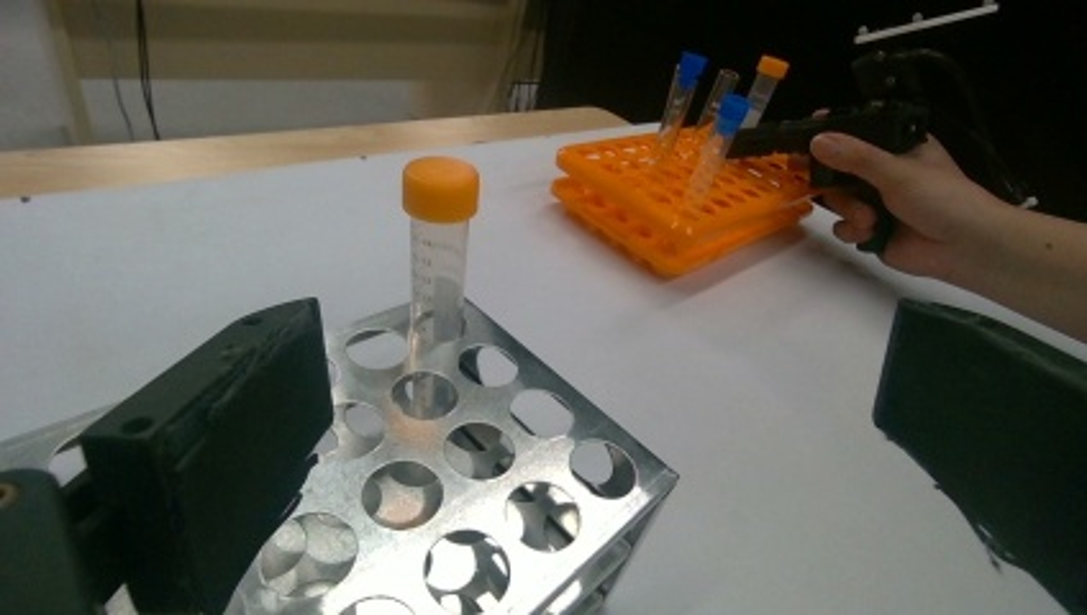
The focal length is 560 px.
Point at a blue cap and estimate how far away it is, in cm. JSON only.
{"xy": [734, 106], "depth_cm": 30.8}
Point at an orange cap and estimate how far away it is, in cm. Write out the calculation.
Location: (439, 178)
Endpoints: (403, 189), (478, 189)
Apparent size = 478 − 403 = 75 px
True size ≈ 2.0 cm
Depth = focal length × true size ÷ apparent size = 560 × 2.0 ÷ 75 = 14.9 cm
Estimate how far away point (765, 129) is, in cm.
43.5
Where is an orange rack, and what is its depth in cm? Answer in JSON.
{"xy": [621, 193], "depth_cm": 37.3}
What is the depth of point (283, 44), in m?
1.422
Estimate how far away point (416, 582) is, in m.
0.115
